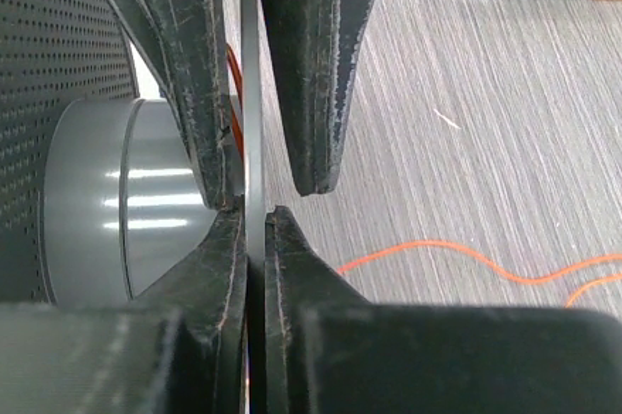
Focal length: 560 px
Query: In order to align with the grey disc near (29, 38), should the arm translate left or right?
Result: Left, as far as I can tell.
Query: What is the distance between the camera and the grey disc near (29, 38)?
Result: Roughly 6.1 inches.
